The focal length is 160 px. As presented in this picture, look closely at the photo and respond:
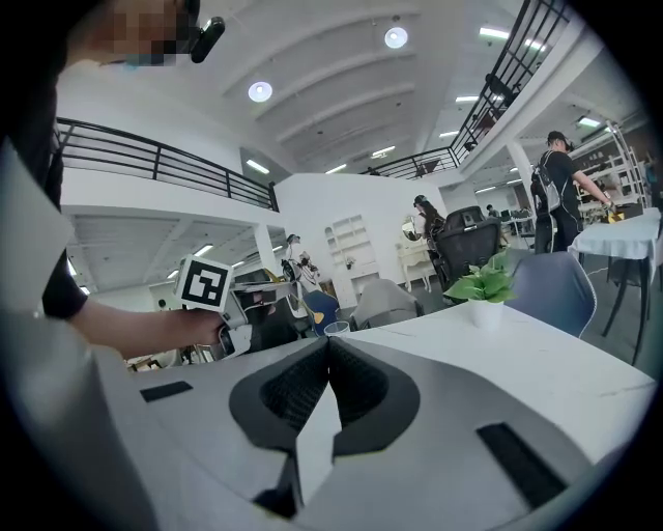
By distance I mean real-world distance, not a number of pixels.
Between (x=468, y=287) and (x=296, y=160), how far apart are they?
24.367 feet

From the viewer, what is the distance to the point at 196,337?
0.17 metres

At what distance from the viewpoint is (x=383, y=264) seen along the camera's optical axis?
124.95 inches

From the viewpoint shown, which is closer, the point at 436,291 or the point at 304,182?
the point at 436,291

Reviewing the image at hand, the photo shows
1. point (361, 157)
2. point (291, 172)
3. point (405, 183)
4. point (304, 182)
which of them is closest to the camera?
point (405, 183)

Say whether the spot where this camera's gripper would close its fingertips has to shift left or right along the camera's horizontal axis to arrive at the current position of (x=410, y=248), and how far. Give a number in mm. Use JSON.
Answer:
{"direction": "right", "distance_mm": 1601}

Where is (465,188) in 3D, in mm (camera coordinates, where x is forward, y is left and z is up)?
(4105, -4578, 2544)

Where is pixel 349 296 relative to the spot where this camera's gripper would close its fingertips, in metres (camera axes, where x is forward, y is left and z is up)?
(2.990, -0.354, -0.631)

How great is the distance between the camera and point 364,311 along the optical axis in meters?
1.15

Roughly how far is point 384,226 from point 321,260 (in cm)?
160.3

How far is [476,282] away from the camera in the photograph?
31.7 cm

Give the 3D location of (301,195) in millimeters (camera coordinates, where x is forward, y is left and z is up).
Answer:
(3726, 769, 1684)

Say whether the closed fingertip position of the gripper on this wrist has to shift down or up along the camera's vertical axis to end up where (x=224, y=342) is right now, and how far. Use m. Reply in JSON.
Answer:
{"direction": "down", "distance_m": 0.067}

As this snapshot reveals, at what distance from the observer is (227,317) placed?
188mm

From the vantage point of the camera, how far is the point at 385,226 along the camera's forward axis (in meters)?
3.18

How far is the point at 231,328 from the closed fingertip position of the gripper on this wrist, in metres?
0.17

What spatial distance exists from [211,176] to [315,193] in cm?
232.3

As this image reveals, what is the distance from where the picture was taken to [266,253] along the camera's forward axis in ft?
10.51

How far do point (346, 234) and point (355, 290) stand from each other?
4.049 ft

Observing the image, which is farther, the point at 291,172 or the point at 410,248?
the point at 291,172

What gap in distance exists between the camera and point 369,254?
3.29m

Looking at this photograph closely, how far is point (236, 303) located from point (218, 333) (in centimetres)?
5.9

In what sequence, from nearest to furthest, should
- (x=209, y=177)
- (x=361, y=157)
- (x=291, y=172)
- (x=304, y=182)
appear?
(x=209, y=177), (x=304, y=182), (x=291, y=172), (x=361, y=157)

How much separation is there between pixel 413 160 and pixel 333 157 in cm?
375.6

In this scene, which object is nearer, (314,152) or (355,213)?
(355,213)

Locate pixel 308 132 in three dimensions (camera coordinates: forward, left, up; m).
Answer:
(4.656, 0.876, 4.696)

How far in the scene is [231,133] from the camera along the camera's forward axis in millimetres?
2884
